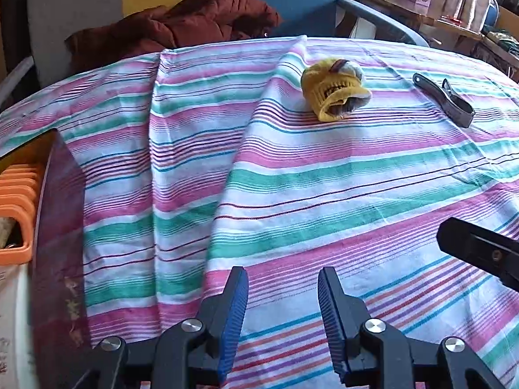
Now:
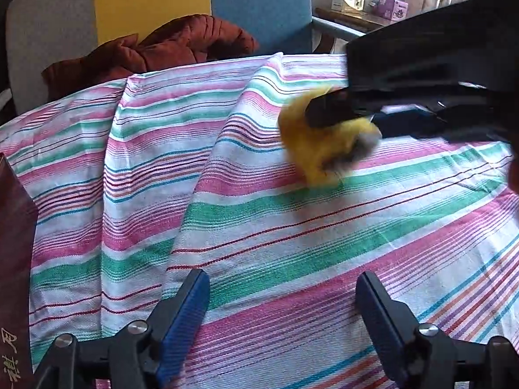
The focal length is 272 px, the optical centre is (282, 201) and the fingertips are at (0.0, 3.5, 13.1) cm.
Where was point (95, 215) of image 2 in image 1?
[144, 182]
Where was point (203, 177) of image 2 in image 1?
[239, 150]
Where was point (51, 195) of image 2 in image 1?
[98, 163]
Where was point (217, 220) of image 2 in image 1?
[251, 189]
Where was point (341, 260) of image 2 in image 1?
[344, 228]
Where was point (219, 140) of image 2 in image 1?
[251, 121]
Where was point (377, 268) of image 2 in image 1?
[372, 238]
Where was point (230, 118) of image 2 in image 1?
[260, 103]
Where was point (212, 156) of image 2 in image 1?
[246, 134]
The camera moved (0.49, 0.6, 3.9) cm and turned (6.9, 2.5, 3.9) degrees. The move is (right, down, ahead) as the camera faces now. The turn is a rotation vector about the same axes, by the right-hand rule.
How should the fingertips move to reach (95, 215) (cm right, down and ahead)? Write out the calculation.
Match in image 1: (144, 182)
Lens distortion: too large to triangulate
Estimated depth ~ 13.9 cm
Right of the camera ~ -11.5 cm
Down from the camera ~ 0.8 cm
Offset = (right, down, depth) - fingertips = (-11.5, 0.8, 13.9) - (0.0, 3.5, 13.1) = (-11.5, -2.7, 0.8) cm
Between the fingers? no
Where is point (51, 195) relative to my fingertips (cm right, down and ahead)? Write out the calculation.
Match in image 1: (98, 163)
Lens distortion: too large to triangulate
Estimated depth ~ 14.8 cm
Right of the camera ~ -17.3 cm
Down from the camera ~ -0.5 cm
Offset = (right, down, depth) - fingertips = (-17.3, -0.5, 14.8) - (0.0, 3.5, 13.1) = (-17.3, -4.0, 1.7) cm
Between the fingers? no
